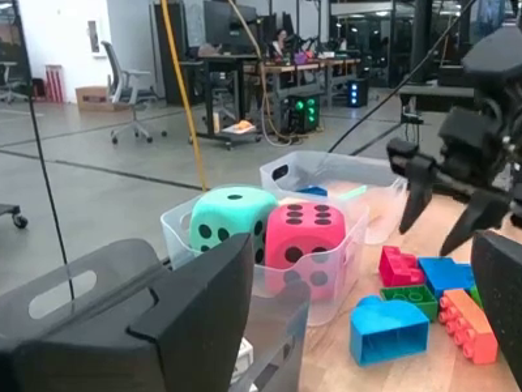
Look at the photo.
For the fingers to line up with the cyan dotted cube located at 231,211, the hand should shift 104 millimetres left.
In this image, the depth of the cyan dotted cube located at 231,211 is roughly 440 millimetres.
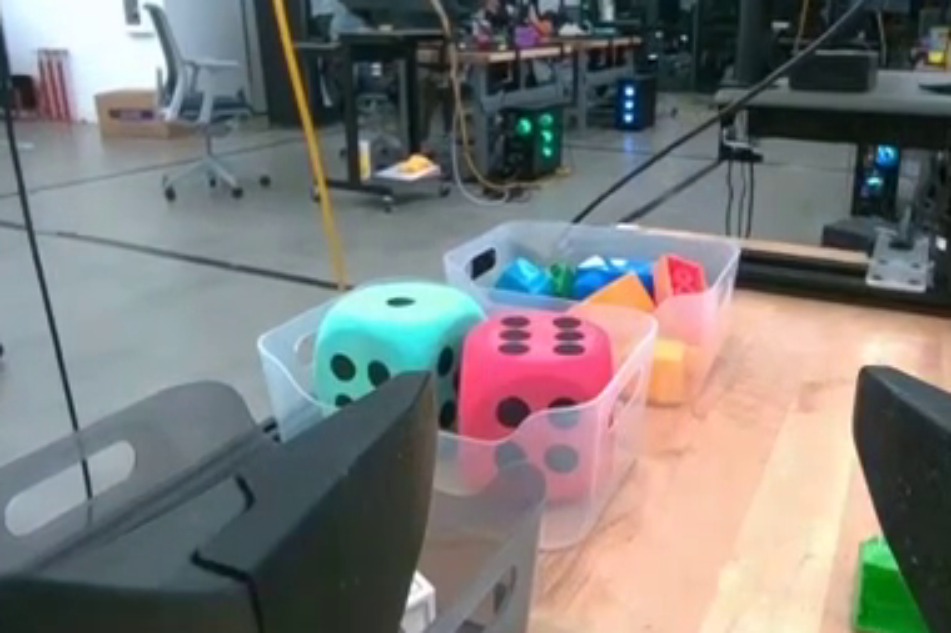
For the fingers to line up with the small bright green plastic brick located at 889,619, the hand should shift 130 millimetres right.
In this image, the depth of the small bright green plastic brick located at 889,619 is roughly 348 millimetres.
